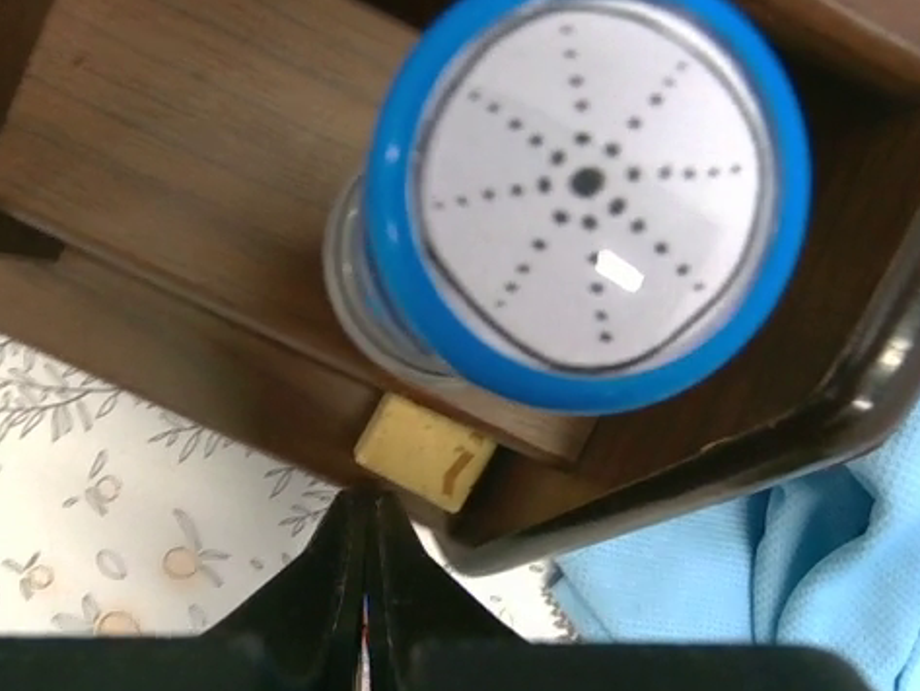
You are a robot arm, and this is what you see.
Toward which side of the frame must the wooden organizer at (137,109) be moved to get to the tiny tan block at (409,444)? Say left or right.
right
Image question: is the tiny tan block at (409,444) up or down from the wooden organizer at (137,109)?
down
